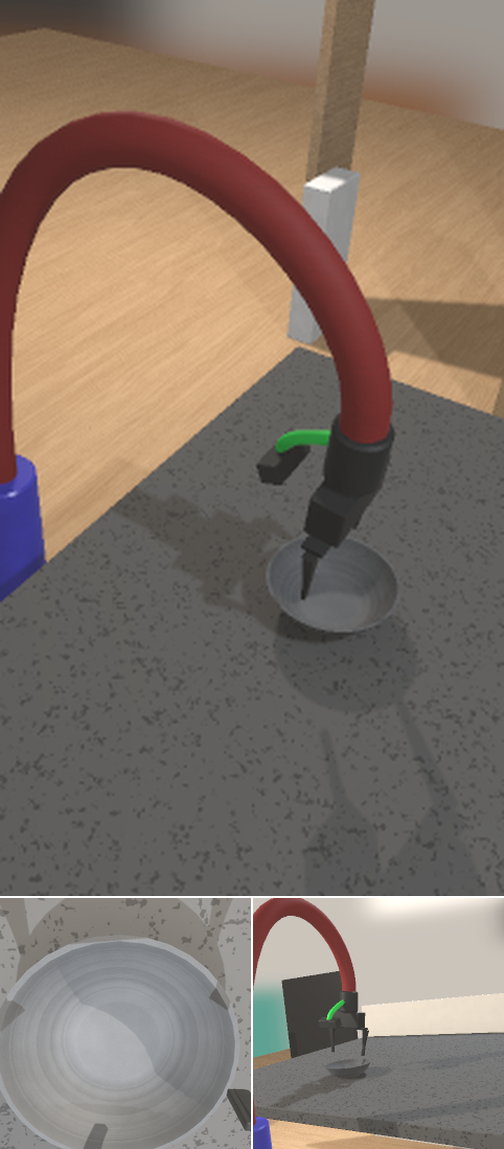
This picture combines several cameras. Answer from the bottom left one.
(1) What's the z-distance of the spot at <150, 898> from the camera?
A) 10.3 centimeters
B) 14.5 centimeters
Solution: B)
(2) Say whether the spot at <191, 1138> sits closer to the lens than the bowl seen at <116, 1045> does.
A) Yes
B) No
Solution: B)
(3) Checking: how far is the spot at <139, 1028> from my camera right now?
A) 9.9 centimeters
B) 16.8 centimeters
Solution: B)
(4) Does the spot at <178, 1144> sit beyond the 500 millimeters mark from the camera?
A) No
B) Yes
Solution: A)
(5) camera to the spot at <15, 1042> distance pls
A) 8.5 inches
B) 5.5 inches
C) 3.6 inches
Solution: B)
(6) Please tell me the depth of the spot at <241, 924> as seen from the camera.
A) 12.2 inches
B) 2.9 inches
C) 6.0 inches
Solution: C)
